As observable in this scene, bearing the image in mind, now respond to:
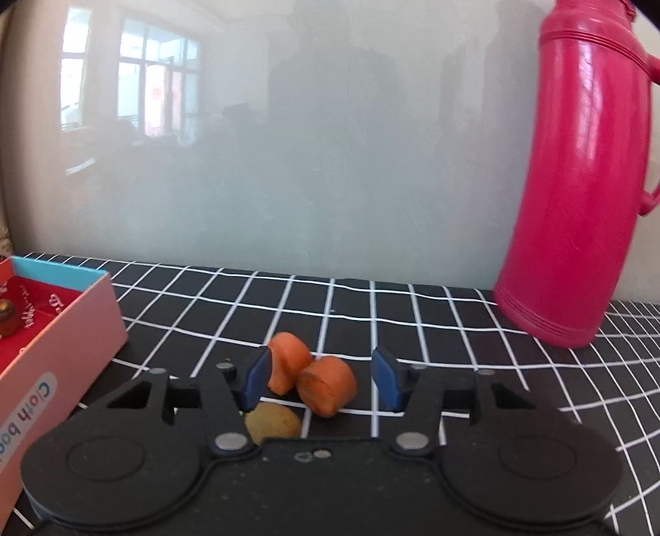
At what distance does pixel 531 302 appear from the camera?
234mm

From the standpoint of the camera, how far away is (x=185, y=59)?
9.65 inches

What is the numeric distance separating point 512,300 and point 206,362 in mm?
270

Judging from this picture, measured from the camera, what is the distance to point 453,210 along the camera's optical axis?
297 millimetres

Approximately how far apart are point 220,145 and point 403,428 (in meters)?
0.32

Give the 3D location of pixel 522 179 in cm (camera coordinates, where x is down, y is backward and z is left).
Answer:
(-11.0, -27.0, -21.7)

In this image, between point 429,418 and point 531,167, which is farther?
point 531,167

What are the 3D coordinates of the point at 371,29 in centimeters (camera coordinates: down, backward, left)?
(-24.4, -22.1, -4.7)

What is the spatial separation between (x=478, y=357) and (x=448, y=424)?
0.246 ft

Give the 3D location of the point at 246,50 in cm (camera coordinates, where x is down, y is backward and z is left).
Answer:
(-23.4, -24.1, 7.8)

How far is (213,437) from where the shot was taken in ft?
0.19

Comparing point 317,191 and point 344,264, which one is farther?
point 344,264

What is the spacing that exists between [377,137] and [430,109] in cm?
6.2

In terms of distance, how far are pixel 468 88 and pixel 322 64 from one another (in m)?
0.15

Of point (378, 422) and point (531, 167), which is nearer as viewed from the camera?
point (378, 422)

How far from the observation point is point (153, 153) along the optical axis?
298 mm

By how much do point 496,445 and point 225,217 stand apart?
1.086 ft

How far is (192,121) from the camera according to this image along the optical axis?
27.9 cm

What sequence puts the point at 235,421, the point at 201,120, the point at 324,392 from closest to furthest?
the point at 235,421 → the point at 324,392 → the point at 201,120

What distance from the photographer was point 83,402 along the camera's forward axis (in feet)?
0.47

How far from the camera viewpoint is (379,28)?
0.22 metres

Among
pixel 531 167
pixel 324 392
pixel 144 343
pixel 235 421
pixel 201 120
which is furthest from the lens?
pixel 201 120

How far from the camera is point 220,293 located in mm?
269
